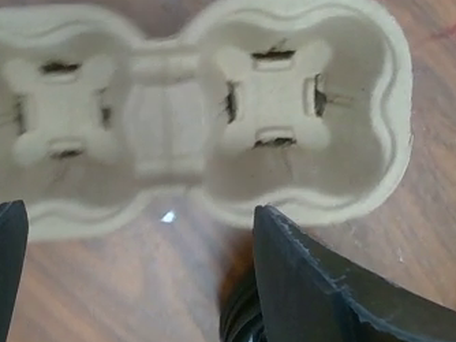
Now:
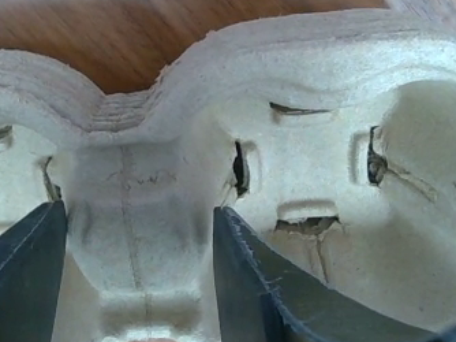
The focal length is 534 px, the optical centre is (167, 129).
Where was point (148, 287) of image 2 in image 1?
[172, 154]
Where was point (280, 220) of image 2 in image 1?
[257, 141]
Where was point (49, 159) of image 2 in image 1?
[103, 90]
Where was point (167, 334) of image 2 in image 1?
[182, 192]
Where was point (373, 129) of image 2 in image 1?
[317, 76]
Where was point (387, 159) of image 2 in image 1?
[325, 93]
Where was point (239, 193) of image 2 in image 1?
[230, 119]
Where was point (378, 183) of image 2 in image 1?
[321, 114]
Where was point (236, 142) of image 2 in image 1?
[229, 83]
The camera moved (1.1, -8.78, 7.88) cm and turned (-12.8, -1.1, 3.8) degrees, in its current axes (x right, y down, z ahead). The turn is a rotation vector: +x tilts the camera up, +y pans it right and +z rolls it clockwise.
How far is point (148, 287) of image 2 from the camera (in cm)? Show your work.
In image 1: (172, 154)
Lens distortion: small
Without the rotation = (172, 154) rotated by (12.8, 1.1, -3.8) degrees = (180, 33)
Disparity in y = 33 - 287 = -254 px
Pixels from centre = 33 - 129 = -96 px
Depth = (focal length * move down - pixels from centre * move ahead) / disparity = (534 * (-8.78) - (-96) * 7.88) / (-254) = (-4688.52 - (-756.48)) / (-254) = -3932.04 / (-254) = 15.5 cm
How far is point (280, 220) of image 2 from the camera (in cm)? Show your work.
In image 1: (257, 141)
Lens distortion: small
Without the rotation = (257, 141) rotated by (12.8, 1.1, -3.8) degrees = (266, 14)
Disparity in y = 14 - 220 = -206 px
Pixels from centre = 14 - 129 = -115 px
Depth = (focal length * move down - pixels from centre * move ahead) / disparity = (534 * (-8.78) - (-115) * 7.88) / (-206) = (-4688.52 - (-906.2)) / (-206) = -3782.32 / (-206) = 18.4 cm
